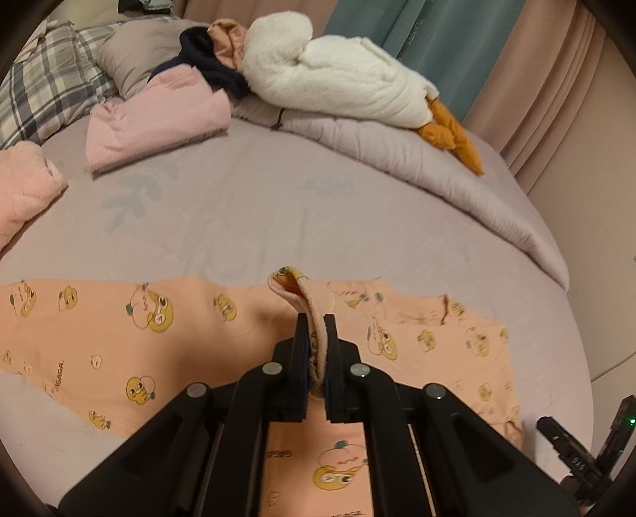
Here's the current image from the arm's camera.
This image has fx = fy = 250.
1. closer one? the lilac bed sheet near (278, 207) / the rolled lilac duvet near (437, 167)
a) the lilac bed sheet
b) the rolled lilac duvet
a
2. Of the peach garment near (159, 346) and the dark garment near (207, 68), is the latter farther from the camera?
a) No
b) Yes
b
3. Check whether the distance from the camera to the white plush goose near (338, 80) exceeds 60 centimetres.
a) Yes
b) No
b
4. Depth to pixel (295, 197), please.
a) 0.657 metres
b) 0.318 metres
b
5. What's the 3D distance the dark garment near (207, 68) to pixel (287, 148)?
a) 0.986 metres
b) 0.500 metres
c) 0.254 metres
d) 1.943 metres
c
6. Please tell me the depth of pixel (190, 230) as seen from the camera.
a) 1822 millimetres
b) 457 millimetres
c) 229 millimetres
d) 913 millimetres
c
